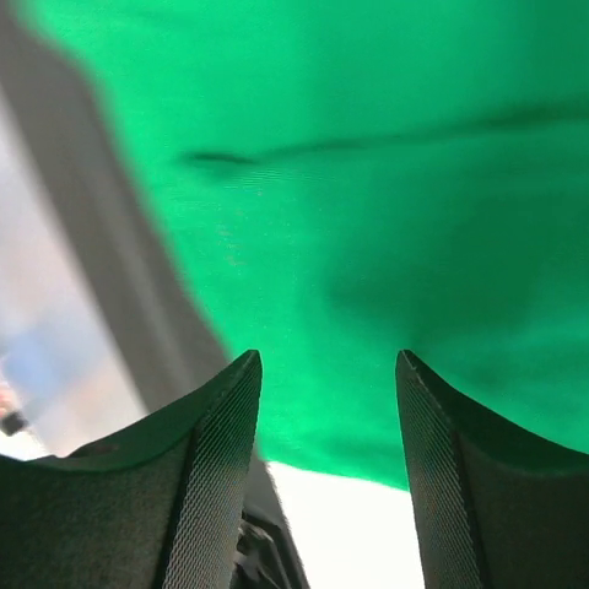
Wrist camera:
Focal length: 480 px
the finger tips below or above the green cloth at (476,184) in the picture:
Below
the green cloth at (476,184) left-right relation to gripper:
Right
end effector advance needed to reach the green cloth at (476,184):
2 centimeters
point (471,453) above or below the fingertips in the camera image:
Below
